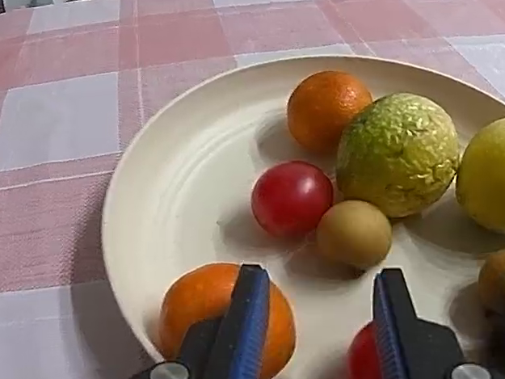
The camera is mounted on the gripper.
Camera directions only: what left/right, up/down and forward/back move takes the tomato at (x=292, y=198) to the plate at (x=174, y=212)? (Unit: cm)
Left: 5.8cm, down: 0.9cm, forward: 1.5cm.

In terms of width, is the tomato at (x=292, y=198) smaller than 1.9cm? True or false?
False.

